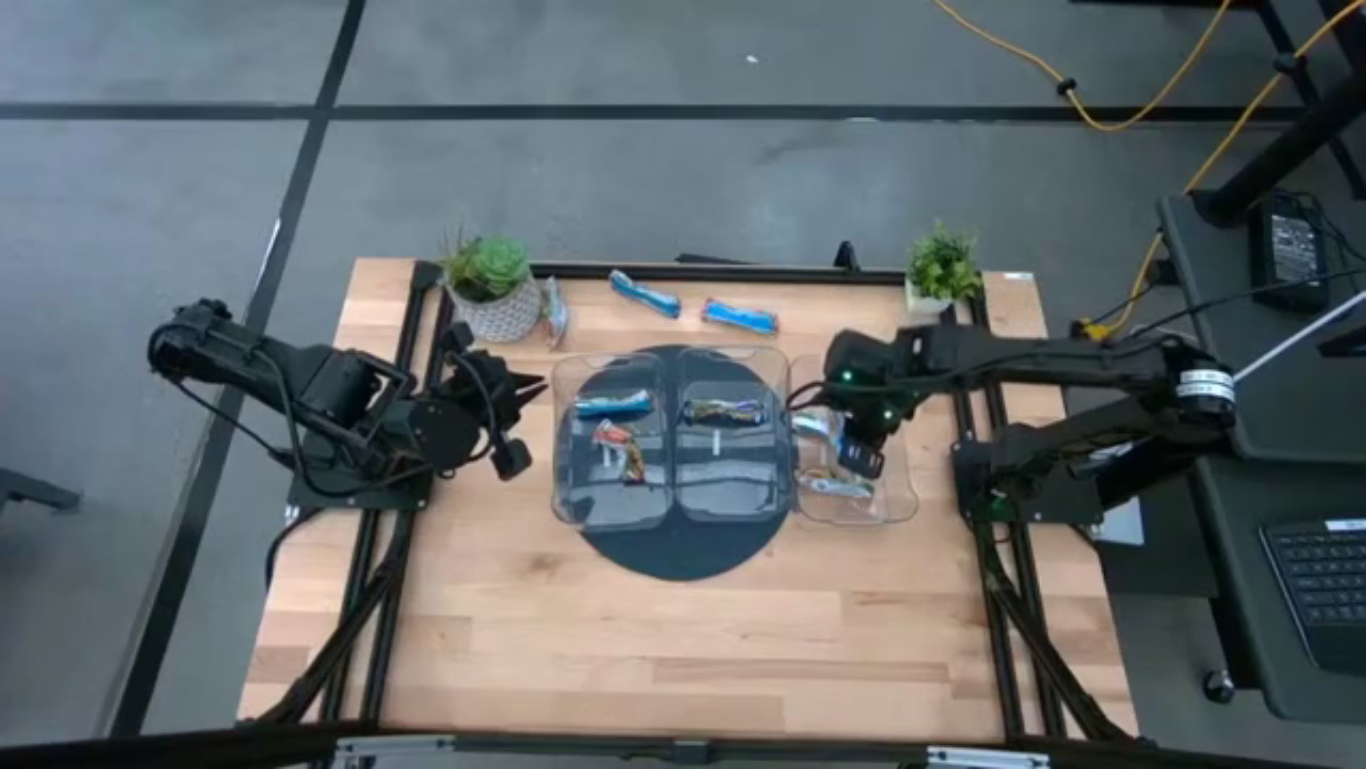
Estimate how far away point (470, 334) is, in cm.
75.2
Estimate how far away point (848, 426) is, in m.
0.914
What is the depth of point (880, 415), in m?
0.867
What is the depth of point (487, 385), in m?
0.690
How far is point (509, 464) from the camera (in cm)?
73.2
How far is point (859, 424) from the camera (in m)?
0.897
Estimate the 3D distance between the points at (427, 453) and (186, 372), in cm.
32.5
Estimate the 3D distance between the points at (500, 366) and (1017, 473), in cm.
68.4
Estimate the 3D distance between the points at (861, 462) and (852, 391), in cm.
9.0
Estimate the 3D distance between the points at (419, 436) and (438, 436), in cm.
1.7
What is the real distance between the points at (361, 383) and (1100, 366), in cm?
72.5
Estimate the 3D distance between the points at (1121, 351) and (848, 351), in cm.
27.2
